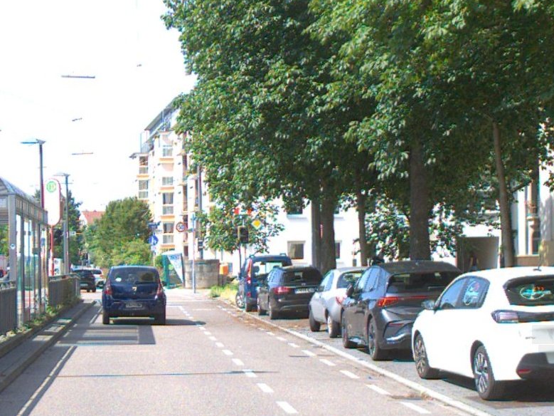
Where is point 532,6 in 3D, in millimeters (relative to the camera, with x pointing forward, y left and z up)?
(16355, -3473, 2620)

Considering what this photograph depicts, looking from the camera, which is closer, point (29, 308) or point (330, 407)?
point (330, 407)

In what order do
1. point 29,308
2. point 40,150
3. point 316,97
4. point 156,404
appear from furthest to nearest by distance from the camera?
point 40,150 → point 316,97 → point 29,308 → point 156,404

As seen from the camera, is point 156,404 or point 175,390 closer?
point 156,404

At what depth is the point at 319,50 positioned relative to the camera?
3250 cm

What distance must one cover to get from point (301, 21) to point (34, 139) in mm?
7896

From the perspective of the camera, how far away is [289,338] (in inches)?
976

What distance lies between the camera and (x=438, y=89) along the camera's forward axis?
23.5 meters

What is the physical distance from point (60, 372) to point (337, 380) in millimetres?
4039

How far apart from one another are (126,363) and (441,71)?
812cm

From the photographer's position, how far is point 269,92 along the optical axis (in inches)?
1170

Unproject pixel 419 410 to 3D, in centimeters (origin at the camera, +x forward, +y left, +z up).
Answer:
(1287, -157, -214)

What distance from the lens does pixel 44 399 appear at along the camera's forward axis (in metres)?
13.1

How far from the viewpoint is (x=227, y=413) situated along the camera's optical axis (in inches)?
486

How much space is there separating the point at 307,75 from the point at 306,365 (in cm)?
1189

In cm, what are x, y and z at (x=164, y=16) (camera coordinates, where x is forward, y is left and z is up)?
(3234, 317, 510)

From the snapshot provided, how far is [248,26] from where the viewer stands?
2926 centimetres

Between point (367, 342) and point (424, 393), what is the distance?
5.24 meters

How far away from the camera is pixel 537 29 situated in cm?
2031

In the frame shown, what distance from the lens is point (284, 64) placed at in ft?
97.6

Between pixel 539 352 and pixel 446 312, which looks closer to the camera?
pixel 539 352

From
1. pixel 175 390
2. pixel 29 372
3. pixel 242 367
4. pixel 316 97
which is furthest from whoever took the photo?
pixel 316 97

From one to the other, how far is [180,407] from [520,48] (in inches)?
461
